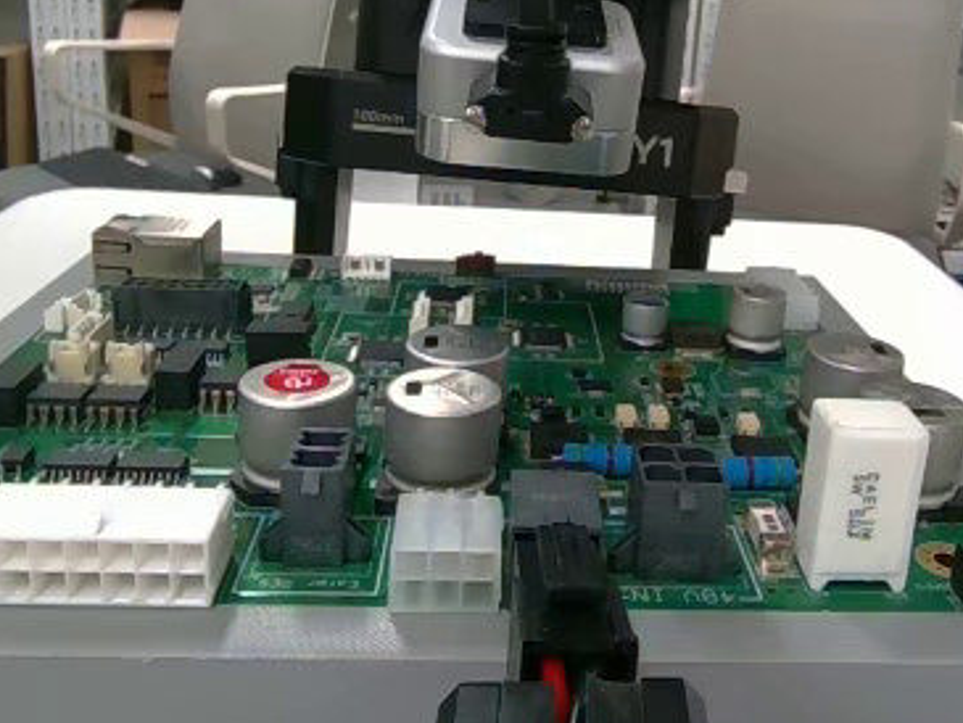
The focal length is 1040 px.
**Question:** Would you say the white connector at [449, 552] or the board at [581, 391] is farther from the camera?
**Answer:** The board lies farther out.

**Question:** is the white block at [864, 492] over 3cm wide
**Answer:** No

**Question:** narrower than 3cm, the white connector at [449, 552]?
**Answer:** Yes

